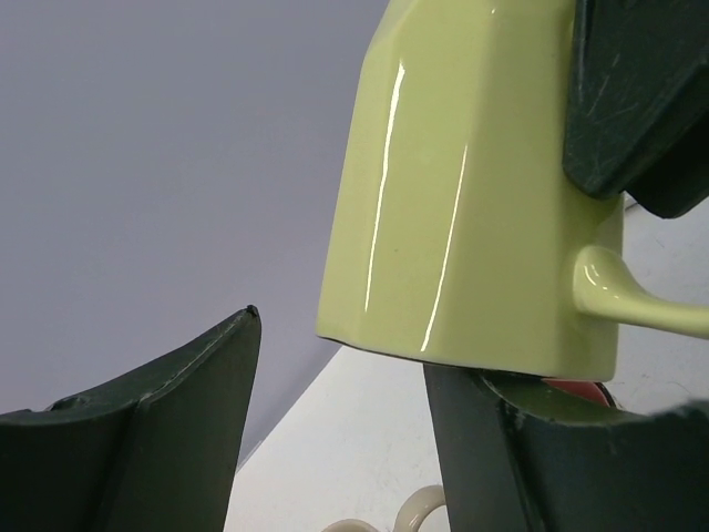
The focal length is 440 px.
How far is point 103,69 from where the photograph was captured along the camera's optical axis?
1.568 ft

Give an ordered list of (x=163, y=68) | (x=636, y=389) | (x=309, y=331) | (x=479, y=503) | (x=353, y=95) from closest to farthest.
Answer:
1. (x=479, y=503)
2. (x=636, y=389)
3. (x=163, y=68)
4. (x=353, y=95)
5. (x=309, y=331)

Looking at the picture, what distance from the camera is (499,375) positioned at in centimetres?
9.0

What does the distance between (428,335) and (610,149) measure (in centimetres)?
5.0

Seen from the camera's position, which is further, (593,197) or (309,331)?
(309,331)

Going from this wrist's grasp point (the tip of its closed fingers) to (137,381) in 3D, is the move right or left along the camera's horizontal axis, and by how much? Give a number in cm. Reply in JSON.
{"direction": "left", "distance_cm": 3.8}

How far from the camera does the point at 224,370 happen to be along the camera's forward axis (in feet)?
0.372

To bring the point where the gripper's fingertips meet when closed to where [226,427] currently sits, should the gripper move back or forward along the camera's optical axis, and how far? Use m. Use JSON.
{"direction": "back", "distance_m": 0.034}

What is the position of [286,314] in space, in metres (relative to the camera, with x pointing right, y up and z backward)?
(-0.096, -0.063, -0.639)

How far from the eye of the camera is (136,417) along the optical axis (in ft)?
0.227

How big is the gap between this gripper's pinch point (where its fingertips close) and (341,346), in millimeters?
549

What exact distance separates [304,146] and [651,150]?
0.542 meters

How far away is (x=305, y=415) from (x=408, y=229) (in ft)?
1.888

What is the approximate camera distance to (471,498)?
86mm

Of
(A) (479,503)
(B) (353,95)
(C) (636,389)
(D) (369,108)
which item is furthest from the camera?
(B) (353,95)

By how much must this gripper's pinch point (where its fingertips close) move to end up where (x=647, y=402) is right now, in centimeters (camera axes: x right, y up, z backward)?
(22.4, -8.1, -17.0)

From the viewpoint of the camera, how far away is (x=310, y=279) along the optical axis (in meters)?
0.639

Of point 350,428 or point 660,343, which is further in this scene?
point 350,428

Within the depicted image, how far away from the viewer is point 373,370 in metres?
0.575

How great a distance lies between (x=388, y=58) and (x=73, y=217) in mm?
523

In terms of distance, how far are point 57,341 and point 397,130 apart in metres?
0.588

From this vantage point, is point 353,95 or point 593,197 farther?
point 353,95

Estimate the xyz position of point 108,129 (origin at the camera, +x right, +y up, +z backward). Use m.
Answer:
(-0.281, 0.163, -0.496)

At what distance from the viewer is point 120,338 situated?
0.562 metres

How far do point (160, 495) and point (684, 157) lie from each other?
122 millimetres

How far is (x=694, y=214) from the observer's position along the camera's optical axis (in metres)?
0.386

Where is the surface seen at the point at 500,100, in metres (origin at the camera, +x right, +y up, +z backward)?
(0.031, 0.035, -0.090)
